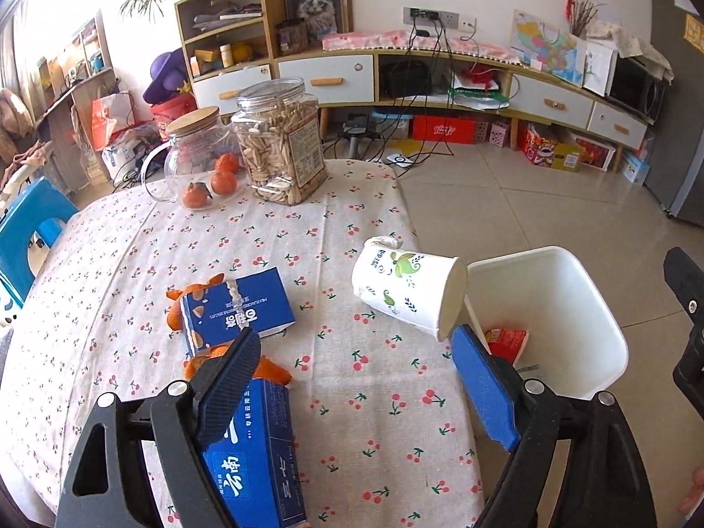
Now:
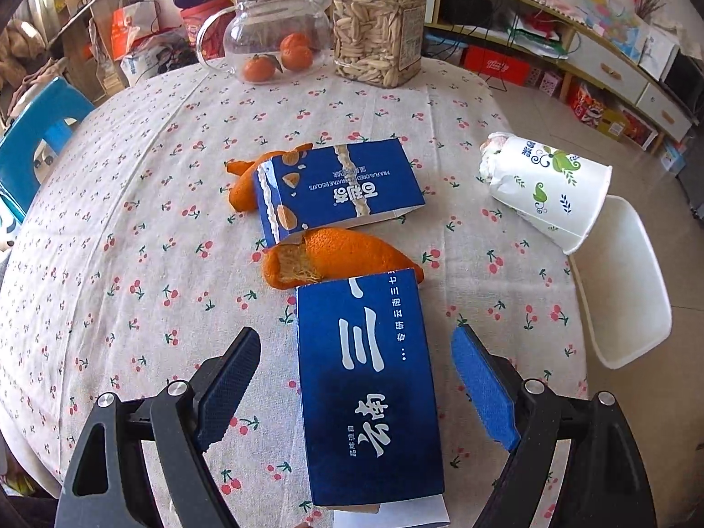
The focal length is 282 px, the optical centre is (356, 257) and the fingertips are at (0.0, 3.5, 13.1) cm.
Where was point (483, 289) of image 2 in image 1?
[345, 385]
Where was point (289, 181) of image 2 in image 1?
[197, 313]
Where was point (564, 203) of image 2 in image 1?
[408, 304]
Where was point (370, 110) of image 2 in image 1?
[274, 232]
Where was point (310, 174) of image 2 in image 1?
[210, 306]
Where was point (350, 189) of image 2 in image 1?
[237, 316]
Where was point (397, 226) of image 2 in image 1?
[280, 338]
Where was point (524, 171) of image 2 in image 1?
[373, 281]
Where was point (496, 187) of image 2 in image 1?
[359, 296]
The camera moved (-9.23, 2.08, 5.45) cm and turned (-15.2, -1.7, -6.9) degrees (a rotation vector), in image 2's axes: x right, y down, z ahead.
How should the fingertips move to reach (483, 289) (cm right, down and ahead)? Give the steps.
Same point in image 1: (345, 385)
Lens distortion: too large to triangulate
Estimated depth ≈ 16.8 cm
Right of the camera ≈ 8.2 cm
Down from the camera ≈ 2.1 cm
From the fingertips = (right, down, depth) - fingertips = (8.2, 2.1, 16.8) - (0.0, 3.5, 13.1) = (8.2, -1.4, 3.7) cm
Is that point where the fingertips would close? no
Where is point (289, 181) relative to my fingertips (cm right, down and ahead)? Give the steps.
Same point in image 1: (197, 313)
Lens distortion: too large to triangulate
Estimated depth ≈ 16.7 cm
Right of the camera ≈ -4.2 cm
Down from the camera ≈ -4.7 cm
From the fingertips = (right, down, depth) - fingertips = (-4.2, -4.7, 16.7) - (0.0, 3.5, 13.1) = (-4.2, -8.2, 3.6) cm
Is that point where the fingertips would close? no
